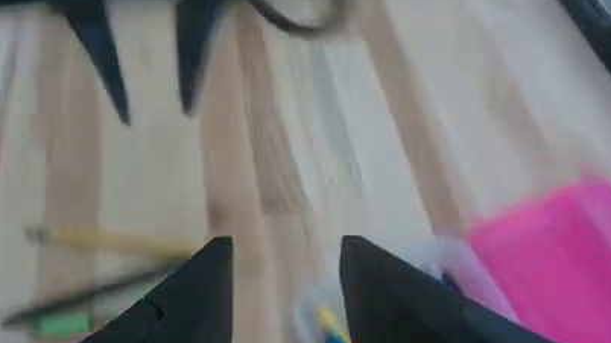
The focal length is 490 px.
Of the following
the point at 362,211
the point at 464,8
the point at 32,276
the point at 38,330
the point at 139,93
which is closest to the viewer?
the point at 38,330

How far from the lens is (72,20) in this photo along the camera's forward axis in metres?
0.240

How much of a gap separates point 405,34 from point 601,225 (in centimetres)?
25.2

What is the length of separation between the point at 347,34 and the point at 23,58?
33.2 cm

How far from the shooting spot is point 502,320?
0.238 ft

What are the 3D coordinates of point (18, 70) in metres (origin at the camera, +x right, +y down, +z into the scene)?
(-0.283, -0.100, 0.454)

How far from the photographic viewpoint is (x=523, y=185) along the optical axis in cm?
43.8

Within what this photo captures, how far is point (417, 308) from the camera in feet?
0.244

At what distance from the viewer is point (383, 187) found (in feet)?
1.389

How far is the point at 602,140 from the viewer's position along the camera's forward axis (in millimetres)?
473

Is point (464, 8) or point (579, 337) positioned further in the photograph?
point (464, 8)

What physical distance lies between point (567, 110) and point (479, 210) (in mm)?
151

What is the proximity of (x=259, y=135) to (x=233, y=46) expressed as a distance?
4.58 inches

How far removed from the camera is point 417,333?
0.238ft

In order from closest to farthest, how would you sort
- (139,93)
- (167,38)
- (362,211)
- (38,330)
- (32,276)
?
(38,330) < (32,276) < (362,211) < (139,93) < (167,38)

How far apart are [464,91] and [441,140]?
2.62 inches

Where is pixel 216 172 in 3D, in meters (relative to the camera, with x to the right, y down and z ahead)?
(-0.076, 0.001, 0.415)

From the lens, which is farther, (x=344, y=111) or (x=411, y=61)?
(x=411, y=61)

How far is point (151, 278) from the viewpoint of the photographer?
0.358 metres

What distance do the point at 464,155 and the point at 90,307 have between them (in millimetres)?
332

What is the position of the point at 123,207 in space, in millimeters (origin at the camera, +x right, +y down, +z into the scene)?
(-148, 29, 388)

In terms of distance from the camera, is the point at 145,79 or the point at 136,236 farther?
the point at 145,79

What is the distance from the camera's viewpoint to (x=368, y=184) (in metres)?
0.424
